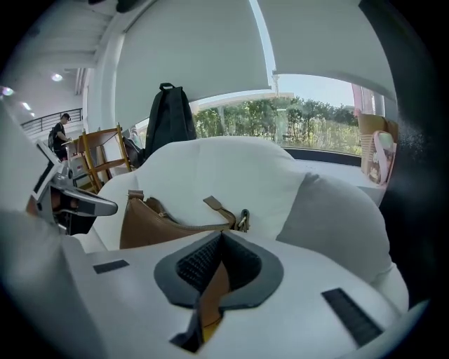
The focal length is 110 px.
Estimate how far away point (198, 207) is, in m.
0.217
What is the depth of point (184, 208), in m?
0.226
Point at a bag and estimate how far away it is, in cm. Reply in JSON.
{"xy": [170, 123], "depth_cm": 49.5}
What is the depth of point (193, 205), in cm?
22.2
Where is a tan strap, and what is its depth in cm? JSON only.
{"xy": [211, 201], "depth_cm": 21.0}
